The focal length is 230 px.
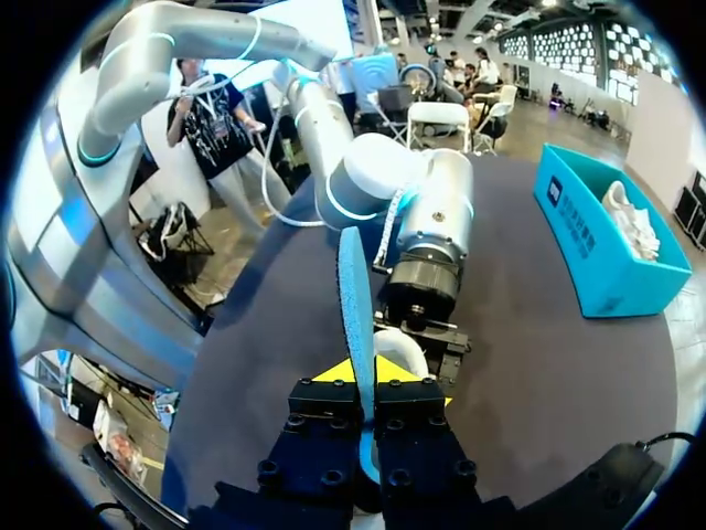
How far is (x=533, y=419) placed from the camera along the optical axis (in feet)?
0.615

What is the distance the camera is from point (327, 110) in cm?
34.2

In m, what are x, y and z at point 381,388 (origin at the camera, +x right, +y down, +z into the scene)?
(0.005, 0.046, 0.083)

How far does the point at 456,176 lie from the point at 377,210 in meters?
0.126

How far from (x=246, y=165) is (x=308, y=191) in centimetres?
98.5

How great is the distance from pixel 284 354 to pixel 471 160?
0.701 meters

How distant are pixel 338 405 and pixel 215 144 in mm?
1559

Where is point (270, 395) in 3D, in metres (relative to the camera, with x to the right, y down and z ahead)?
(-0.133, 0.169, 0.264)

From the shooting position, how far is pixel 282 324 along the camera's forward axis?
33.9 centimetres

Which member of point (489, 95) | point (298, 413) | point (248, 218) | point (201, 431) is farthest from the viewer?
point (489, 95)

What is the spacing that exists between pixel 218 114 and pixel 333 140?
1291 millimetres

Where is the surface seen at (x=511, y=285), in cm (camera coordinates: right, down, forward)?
(22.5, 2.2, 31.7)

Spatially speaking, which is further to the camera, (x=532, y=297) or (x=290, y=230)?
(x=290, y=230)

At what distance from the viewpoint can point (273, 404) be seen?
0.256 metres

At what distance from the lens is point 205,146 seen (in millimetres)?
995

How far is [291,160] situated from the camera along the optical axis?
8.902 feet

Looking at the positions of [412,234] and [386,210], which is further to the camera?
[386,210]

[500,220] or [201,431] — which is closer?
[201,431]

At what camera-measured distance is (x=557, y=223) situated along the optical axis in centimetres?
34.9

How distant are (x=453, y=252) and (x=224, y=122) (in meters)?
1.526

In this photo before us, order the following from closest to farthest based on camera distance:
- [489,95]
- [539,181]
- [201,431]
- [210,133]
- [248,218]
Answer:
[201,431], [539,181], [210,133], [248,218], [489,95]

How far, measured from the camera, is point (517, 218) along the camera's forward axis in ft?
1.354

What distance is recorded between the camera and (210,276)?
1639 millimetres
